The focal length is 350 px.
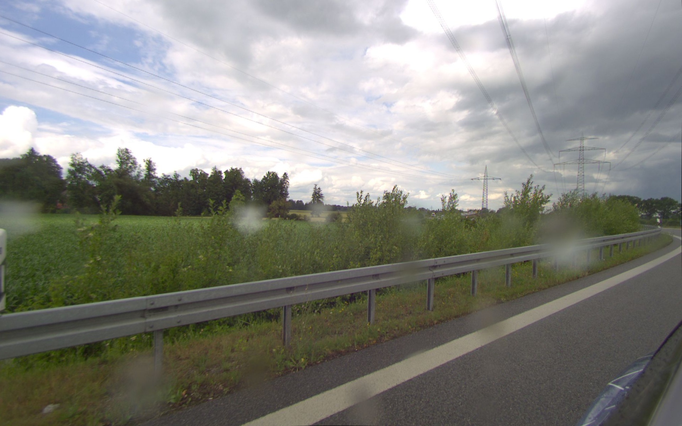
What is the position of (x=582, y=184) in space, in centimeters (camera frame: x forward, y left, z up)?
(2831, -1971, 186)

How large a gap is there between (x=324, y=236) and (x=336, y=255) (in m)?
1.81

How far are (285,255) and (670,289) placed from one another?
25.0ft

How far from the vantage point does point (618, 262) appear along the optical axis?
1050 centimetres

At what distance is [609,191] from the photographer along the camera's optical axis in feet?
95.6

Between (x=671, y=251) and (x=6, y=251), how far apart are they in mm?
18809

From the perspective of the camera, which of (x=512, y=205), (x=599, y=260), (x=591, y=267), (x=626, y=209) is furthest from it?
(x=626, y=209)

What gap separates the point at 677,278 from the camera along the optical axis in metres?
7.98

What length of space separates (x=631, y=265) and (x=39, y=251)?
1569 inches

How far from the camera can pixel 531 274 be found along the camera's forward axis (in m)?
8.38

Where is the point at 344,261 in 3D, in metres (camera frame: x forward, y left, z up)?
(7.52, -0.18, -1.07)

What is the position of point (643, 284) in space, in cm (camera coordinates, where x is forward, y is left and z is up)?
(724, -632, -149)

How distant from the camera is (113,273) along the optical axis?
5.36 meters

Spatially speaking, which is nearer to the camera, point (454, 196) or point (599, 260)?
point (599, 260)

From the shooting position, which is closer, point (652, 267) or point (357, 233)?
point (357, 233)

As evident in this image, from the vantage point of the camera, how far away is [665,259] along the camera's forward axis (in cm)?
1127

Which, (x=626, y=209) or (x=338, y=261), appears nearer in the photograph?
(x=338, y=261)

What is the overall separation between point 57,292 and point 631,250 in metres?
26.1

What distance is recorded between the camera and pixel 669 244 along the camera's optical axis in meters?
17.0

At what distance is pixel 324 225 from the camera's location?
973 centimetres

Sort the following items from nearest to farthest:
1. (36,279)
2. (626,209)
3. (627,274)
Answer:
(627,274)
(36,279)
(626,209)

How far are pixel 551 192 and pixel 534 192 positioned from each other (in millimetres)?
952

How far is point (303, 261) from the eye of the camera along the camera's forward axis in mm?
6663
